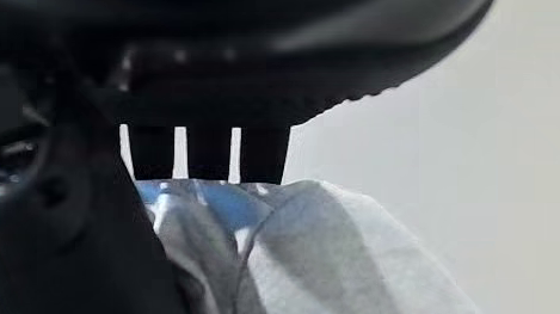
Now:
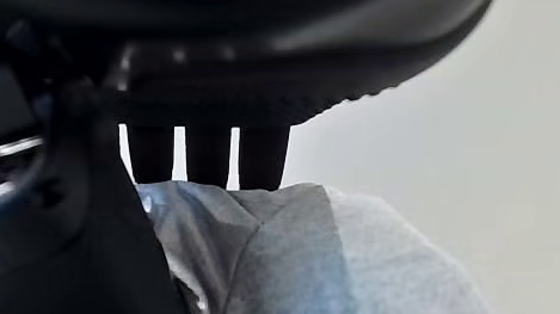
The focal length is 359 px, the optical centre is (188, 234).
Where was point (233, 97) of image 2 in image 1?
on the gripper
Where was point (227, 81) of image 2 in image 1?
on the gripper
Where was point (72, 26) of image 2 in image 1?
on the gripper
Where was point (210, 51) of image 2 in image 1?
on the gripper
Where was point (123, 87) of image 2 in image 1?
on the gripper
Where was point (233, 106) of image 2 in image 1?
on the gripper
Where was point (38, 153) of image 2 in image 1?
on the gripper
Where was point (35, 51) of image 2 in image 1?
on the gripper
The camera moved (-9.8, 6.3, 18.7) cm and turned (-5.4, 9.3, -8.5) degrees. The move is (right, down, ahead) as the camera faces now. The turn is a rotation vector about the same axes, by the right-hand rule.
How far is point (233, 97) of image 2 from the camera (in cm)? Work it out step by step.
Match in image 1: it moves with the camera, so can't triangulate
Depth by eye ≈ 6.7 cm
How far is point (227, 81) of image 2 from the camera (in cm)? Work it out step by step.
Match in image 1: it moves with the camera, so can't triangulate
Depth by eye ≈ 6.2 cm
